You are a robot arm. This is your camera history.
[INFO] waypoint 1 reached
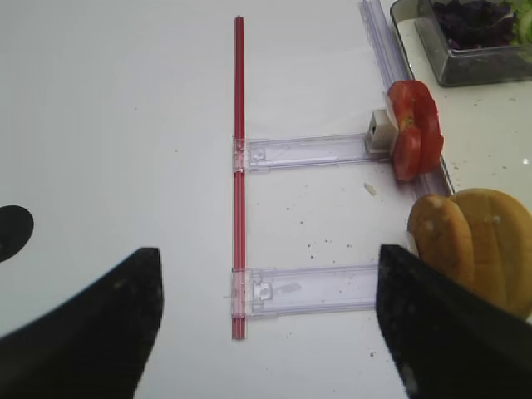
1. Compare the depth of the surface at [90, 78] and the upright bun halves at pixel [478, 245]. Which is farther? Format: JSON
{"estimate": "surface at [90, 78]"}
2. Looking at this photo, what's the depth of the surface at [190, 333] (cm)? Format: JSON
{"estimate_cm": 32.0}
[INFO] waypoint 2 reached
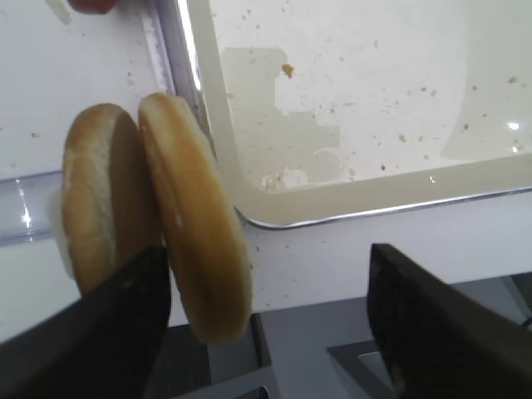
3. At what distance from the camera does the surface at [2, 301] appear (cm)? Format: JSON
{"estimate_cm": 22.6}
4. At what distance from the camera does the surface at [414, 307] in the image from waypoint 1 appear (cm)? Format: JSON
{"estimate_cm": 9.4}
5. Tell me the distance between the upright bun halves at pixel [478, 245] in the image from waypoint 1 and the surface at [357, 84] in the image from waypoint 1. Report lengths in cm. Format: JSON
{"estimate_cm": 23.6}
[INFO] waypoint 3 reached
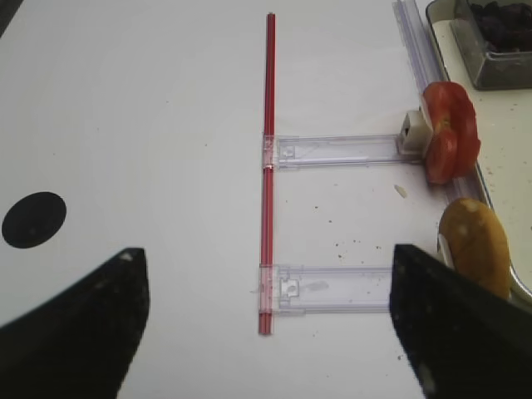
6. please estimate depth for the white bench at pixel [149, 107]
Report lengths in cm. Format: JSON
{"estimate_cm": 46.0}
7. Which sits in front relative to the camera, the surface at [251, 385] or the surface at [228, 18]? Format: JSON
{"estimate": "surface at [251, 385]"}
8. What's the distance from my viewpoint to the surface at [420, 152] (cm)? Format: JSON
{"estimate_cm": 38.0}
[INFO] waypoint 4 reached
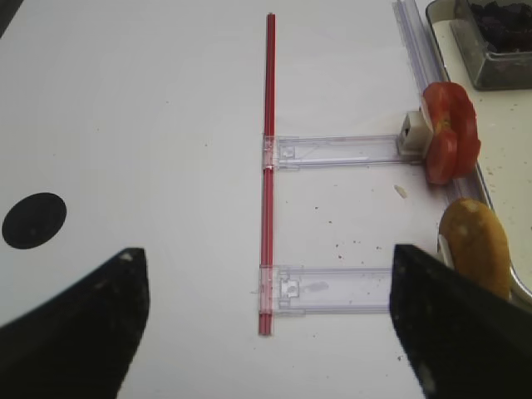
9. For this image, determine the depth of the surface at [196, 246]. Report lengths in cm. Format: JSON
{"estimate_cm": 36.1}
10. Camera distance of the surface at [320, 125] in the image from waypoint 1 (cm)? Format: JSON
{"estimate_cm": 42.4}
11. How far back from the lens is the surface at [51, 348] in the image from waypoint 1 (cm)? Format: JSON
{"estimate_cm": 6.7}
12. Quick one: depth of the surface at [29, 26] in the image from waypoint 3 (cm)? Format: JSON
{"estimate_cm": 56.3}
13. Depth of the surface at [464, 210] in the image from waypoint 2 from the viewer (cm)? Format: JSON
{"estimate_cm": 22.3}
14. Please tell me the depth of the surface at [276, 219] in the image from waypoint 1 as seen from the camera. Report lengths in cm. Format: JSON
{"estimate_cm": 36.8}
